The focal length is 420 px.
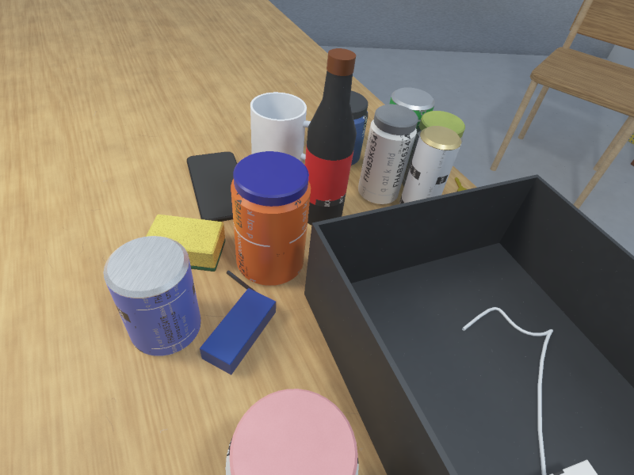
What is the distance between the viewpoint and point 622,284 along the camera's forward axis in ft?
1.454

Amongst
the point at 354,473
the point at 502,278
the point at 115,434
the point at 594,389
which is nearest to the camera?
the point at 354,473

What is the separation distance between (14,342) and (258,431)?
12.74 inches

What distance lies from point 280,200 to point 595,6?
1.975 meters

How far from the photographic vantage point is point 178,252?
1.293 ft

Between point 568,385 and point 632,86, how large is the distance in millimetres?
1682

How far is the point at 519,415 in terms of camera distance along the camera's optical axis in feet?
1.390

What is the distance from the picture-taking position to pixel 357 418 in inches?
16.15

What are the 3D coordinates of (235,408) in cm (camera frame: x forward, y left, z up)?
(40.7, 7.9, -16.5)

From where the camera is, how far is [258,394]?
1.372 ft

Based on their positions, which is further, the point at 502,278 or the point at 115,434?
the point at 502,278

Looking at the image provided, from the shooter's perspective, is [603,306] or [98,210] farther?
[98,210]

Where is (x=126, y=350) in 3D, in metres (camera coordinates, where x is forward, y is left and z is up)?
(0.439, 0.199, -0.118)

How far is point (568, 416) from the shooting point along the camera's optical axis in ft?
1.403

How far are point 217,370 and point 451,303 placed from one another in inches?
11.21

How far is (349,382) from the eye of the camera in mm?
422

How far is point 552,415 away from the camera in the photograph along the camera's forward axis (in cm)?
42.7

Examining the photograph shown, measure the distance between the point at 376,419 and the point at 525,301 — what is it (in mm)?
272

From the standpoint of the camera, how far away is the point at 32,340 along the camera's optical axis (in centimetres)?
43.7

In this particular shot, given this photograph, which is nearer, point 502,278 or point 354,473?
point 354,473

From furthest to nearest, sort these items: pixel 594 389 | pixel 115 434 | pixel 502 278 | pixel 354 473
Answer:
pixel 502 278
pixel 594 389
pixel 115 434
pixel 354 473

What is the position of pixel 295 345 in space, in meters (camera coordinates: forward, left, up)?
(0.460, 0.023, -0.118)

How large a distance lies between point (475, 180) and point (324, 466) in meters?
1.824
